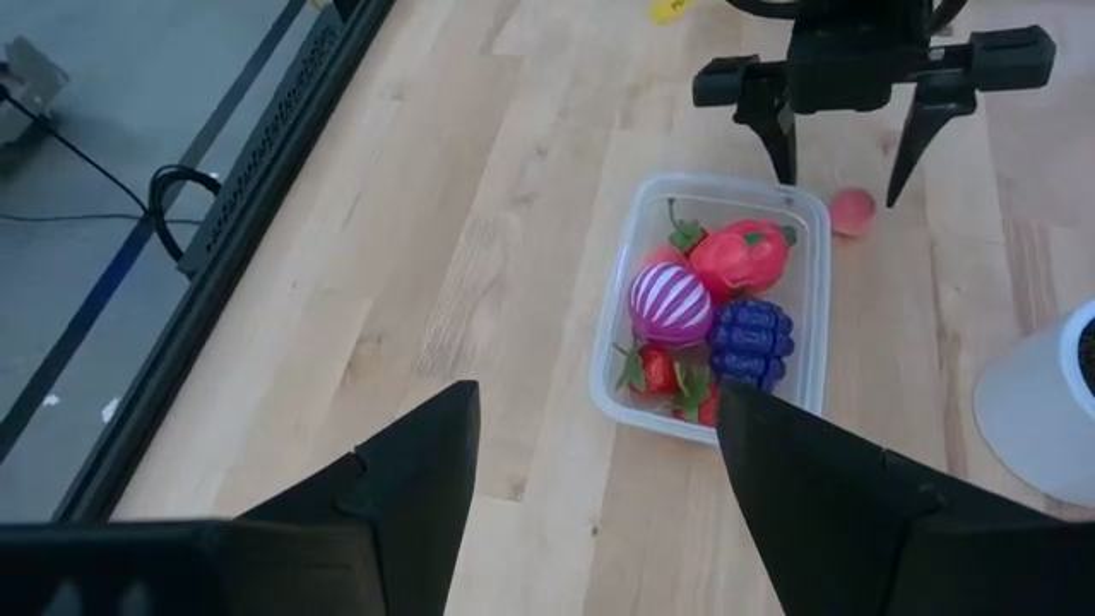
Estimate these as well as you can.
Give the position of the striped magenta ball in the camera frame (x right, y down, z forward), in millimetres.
(70, -6, 322)
